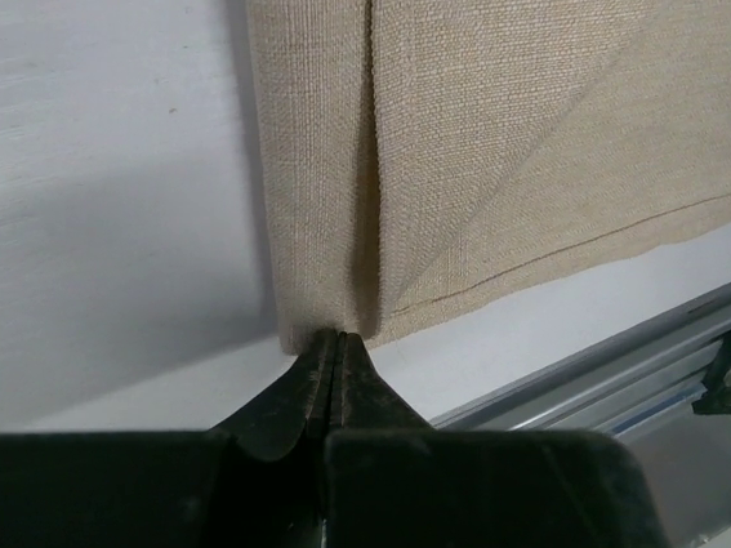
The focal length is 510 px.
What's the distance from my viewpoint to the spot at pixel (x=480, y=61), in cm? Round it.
It's roughly 12 cm from the lens.
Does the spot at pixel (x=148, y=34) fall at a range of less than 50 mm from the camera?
no
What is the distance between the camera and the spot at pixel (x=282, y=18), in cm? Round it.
Estimated at 10 cm.
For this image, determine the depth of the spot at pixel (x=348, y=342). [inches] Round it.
Roughly 5 in.
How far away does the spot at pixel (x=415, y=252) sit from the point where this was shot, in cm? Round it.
It's roughly 15 cm from the lens.
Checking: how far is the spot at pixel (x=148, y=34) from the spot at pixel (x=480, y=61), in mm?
It comes to 75 mm.
